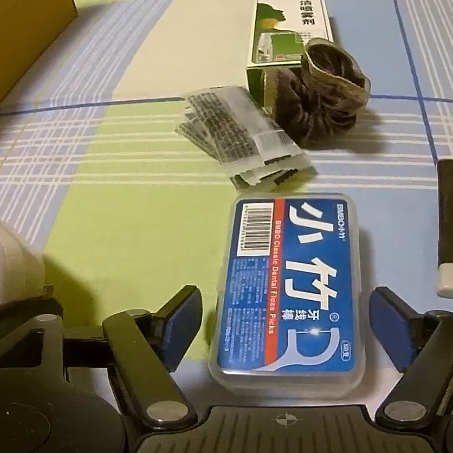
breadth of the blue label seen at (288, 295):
42 millimeters
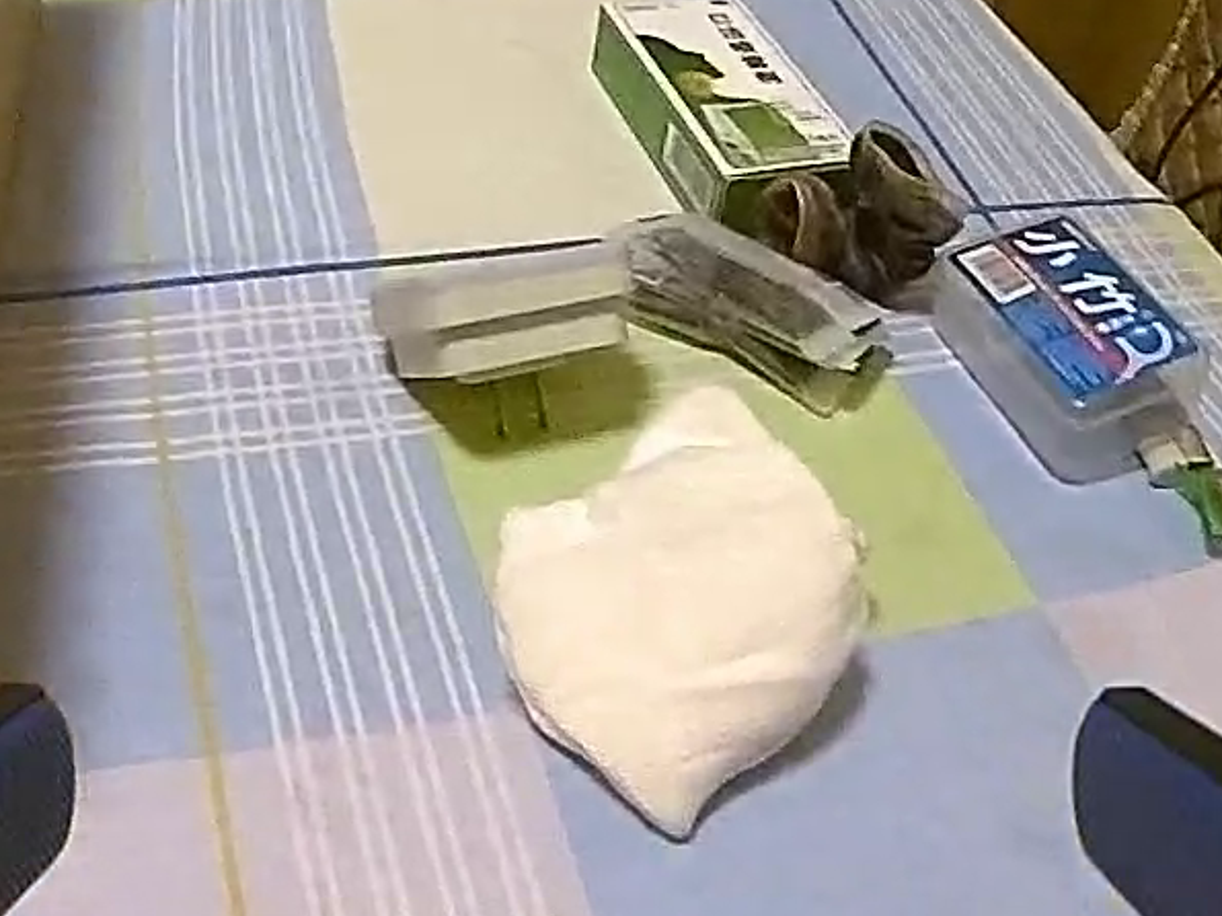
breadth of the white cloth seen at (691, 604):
89 millimeters
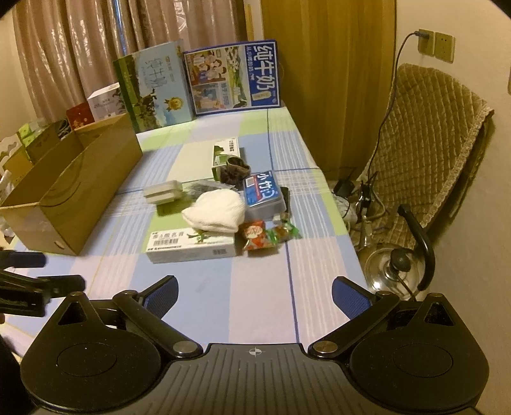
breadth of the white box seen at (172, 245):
45 millimeters
